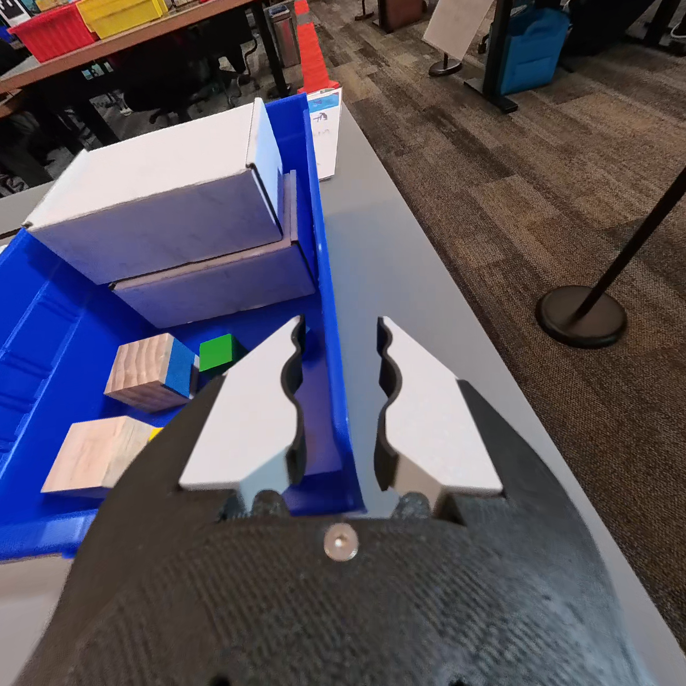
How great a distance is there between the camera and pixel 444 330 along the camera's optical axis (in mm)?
209

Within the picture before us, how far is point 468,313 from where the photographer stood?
0.212 meters

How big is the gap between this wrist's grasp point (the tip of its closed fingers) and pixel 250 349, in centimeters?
11.2

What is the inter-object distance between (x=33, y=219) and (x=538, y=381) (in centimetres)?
107.2

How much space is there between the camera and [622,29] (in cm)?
177.6

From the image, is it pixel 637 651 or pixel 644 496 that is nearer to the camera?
pixel 637 651

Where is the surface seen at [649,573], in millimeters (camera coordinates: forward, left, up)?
(618, -657, -496)

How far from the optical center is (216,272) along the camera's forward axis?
8.63 inches

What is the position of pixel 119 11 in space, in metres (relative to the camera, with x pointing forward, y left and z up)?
(1.133, 0.881, 1.305)

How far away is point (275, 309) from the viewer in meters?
0.251

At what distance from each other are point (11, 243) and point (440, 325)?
11.75 inches

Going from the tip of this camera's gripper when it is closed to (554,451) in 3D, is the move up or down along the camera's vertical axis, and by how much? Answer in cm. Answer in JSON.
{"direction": "down", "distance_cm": 7.2}

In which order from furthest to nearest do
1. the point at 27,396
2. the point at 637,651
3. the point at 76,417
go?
the point at 76,417
the point at 27,396
the point at 637,651

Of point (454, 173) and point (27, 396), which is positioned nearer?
point (27, 396)

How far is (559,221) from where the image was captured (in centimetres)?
119.7

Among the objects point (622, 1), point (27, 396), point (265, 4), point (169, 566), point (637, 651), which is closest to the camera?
point (169, 566)

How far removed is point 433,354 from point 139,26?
1826mm

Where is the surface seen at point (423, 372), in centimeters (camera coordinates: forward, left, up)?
(9.5, -2.7, -1.0)

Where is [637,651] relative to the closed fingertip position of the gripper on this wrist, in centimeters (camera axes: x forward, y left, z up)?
(-3.9, -11.7, -13.7)

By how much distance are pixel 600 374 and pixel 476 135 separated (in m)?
1.534

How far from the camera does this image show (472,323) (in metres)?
0.207

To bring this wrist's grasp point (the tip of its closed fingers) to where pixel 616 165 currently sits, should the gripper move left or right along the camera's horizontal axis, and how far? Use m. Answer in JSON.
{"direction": "right", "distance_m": 1.236}

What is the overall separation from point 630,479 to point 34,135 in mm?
3050

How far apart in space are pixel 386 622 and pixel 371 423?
14.3 cm

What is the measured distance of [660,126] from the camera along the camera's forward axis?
138.2 cm

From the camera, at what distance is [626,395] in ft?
2.647

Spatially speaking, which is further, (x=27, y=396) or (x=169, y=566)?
(x=27, y=396)
